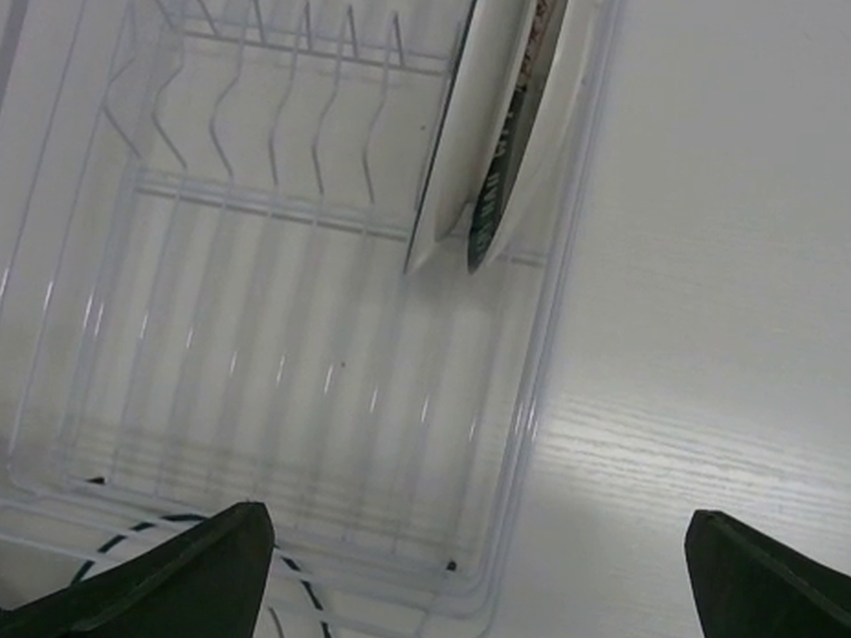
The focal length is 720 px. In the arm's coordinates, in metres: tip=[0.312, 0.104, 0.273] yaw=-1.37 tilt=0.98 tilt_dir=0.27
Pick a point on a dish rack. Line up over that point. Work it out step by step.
Dish rack: at (182, 329)
Going straight down, the gripper lands at: (530, 513)
Error right in the picture ≈ -0.219 m
Error up in the picture ≈ 0.118 m
Picture right, in the arm's axes = (cos(yaw), sin(yaw)) = (cos(-1.37), sin(-1.37)) = (0.199, -0.980)
Picture up, in the arm's axes = (-sin(yaw), cos(yaw)) = (0.980, 0.199)
Move = error right × picture right + error up × picture up = -0.219 × (0.199, -0.980) + 0.118 × (0.980, 0.199) = (0.072, 0.238) m
Goal = tip + move = (0.312, 0.104) + (0.072, 0.238) = (0.384, 0.342) m
Length of the move = √(0.072² + 0.238²) = 0.249 m
Lined up to begin with (within 0.02 m)? 0.249 ≥ 0.02, so no
